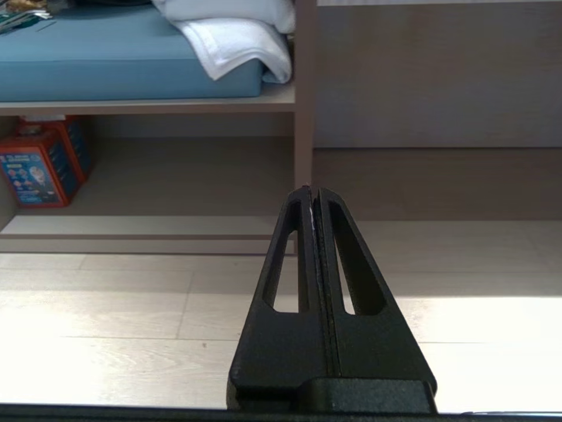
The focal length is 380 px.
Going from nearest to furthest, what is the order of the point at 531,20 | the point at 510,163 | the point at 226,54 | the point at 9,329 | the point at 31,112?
1. the point at 226,54
2. the point at 31,112
3. the point at 9,329
4. the point at 531,20
5. the point at 510,163

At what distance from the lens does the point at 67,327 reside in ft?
2.81

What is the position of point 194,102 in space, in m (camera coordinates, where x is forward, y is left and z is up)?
(0.753, 0.171, 0.215)

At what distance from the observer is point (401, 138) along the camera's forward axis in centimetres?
134.4

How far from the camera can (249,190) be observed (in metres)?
1.10

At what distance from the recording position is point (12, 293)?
930 millimetres

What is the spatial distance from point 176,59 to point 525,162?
117.6cm

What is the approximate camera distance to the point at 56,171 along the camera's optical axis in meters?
1.01

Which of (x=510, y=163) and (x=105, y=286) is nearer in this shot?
(x=105, y=286)

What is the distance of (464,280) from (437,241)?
0.14 metres

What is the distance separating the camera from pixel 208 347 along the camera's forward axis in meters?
0.81

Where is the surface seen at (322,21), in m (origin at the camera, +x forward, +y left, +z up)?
(1.122, -0.124, 0.558)

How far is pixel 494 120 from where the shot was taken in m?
1.29

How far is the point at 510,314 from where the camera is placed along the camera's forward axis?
85.6cm

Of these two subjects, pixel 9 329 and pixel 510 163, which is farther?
pixel 510 163

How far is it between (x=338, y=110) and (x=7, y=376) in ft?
3.77

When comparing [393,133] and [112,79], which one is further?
[393,133]

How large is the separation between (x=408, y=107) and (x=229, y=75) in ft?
2.52

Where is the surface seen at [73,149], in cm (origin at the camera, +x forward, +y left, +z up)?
(109.1, 59.6, 17.8)

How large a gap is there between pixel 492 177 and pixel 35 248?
54.13 inches

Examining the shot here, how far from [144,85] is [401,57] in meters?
0.81

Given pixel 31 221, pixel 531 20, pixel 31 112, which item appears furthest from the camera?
pixel 531 20

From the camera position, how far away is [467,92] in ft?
4.07
